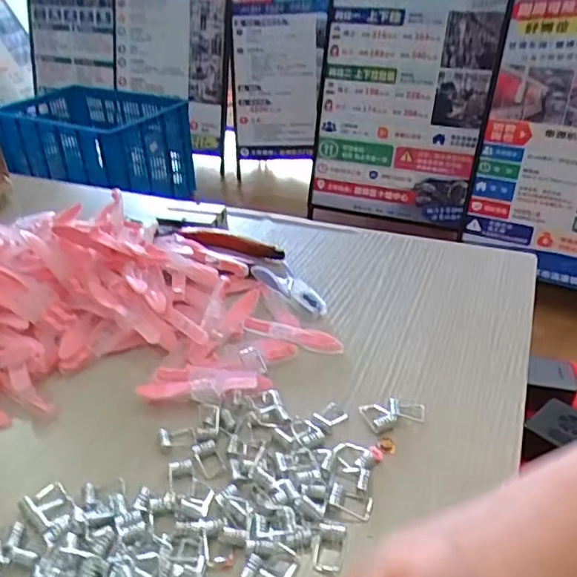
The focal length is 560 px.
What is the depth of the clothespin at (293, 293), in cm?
47.1
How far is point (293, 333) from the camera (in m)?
0.418
